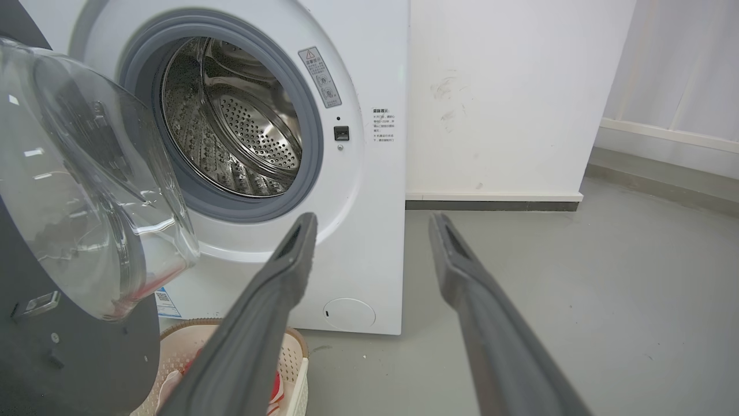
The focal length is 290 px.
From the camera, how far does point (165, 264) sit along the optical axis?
27.9 centimetres

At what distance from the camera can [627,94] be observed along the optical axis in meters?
1.260

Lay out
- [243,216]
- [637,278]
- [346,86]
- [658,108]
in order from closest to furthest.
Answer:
1. [346,86]
2. [243,216]
3. [637,278]
4. [658,108]

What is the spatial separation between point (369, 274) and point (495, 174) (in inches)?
28.90

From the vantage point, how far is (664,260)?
835mm

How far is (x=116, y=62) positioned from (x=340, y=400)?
2.310 feet

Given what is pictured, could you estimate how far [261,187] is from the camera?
83.4cm

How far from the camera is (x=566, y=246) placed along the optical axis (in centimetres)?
92.3

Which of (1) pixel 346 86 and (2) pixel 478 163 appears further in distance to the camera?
(2) pixel 478 163

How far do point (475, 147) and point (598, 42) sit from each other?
1.512 feet

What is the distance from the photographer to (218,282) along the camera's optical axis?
1.993 ft

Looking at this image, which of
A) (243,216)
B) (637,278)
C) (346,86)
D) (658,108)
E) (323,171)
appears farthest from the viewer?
(658,108)

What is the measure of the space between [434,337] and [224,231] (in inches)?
20.58

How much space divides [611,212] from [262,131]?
1303mm

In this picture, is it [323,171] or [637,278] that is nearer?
[323,171]

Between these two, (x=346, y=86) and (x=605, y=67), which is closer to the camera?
(x=346, y=86)

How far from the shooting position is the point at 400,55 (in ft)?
1.178

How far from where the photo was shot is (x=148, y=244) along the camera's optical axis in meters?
0.265

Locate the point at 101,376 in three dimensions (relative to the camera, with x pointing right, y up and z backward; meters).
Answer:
(-0.199, -0.129, -0.202)

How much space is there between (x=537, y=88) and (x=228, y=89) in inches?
37.27

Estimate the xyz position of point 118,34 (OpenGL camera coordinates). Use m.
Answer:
(-0.362, 0.249, -0.398)

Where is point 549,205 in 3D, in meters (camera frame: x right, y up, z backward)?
(0.707, -0.005, -1.086)

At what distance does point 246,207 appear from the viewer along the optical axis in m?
0.546
